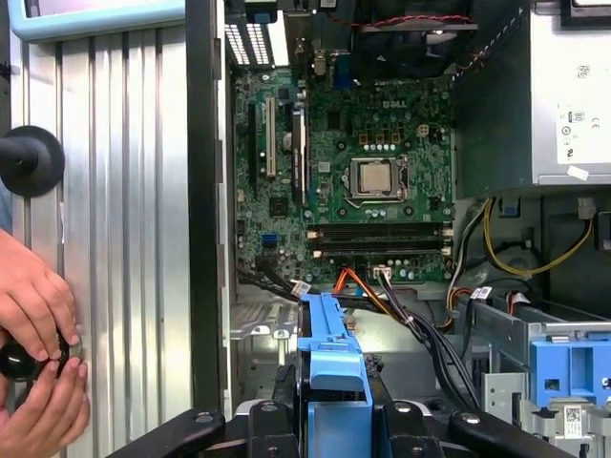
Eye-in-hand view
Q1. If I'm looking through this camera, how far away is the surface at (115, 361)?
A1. 0.449 m

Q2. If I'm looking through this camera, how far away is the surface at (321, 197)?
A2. 0.425 m

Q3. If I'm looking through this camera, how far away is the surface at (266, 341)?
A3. 0.442 m

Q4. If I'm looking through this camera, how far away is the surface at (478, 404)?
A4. 0.322 m

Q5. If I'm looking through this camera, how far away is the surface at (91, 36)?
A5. 0.445 m

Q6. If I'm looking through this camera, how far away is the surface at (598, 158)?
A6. 0.284 m

